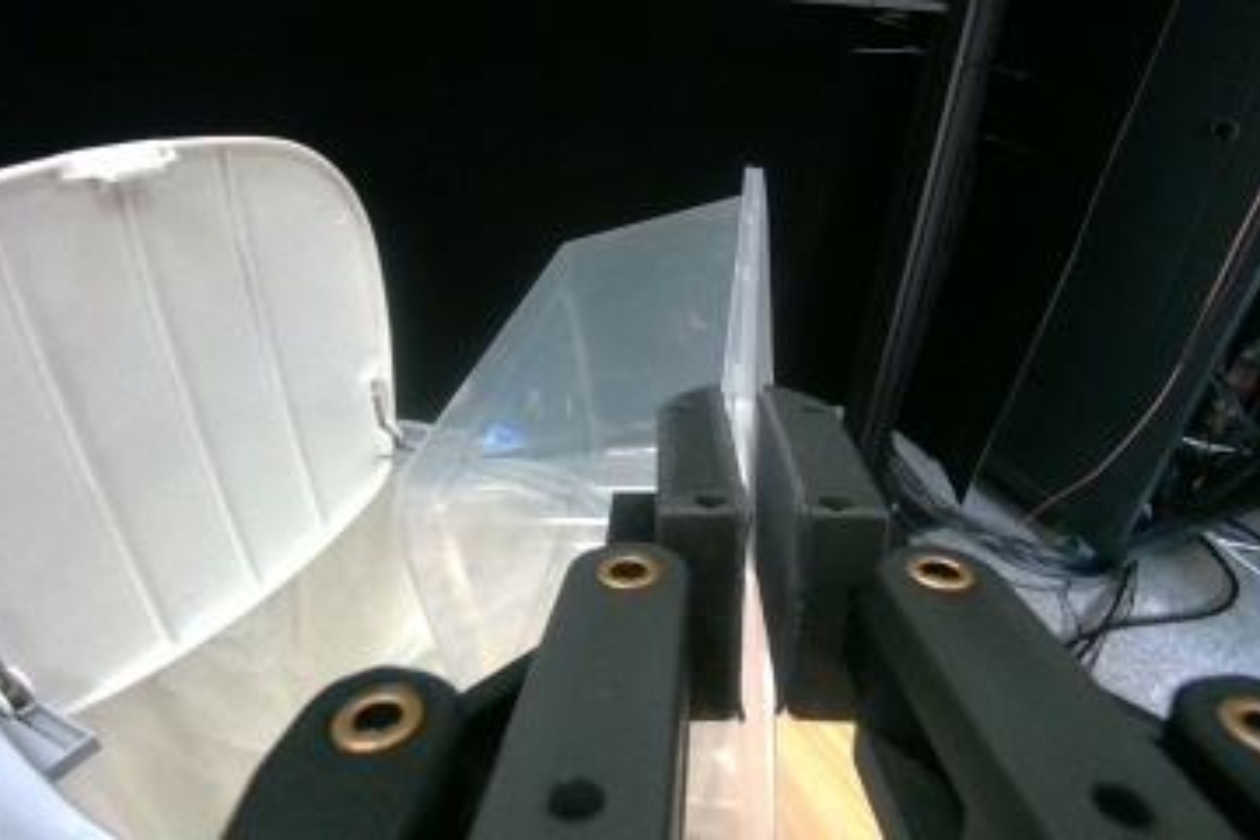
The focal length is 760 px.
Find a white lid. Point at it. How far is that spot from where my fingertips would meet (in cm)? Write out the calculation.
Where the fingertips would meet: at (722, 476), depth: about 11.2 cm
White lid: at (155, 348), depth: about 22.1 cm
Forward = object depth - fingertip depth = 22.1 - 11.2 = 10.9 cm
Right of the fingertips: about -15.7 cm
Down from the fingertips: about -3.0 cm
Distance = sqrt(forward^2 + right^2 + down^2) = sqrt(10.9^2 + (-15.7)^2 + (-3.0)^2) = 19.3 cm
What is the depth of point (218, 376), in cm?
24.2
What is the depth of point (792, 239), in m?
1.437
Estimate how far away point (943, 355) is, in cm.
153.8
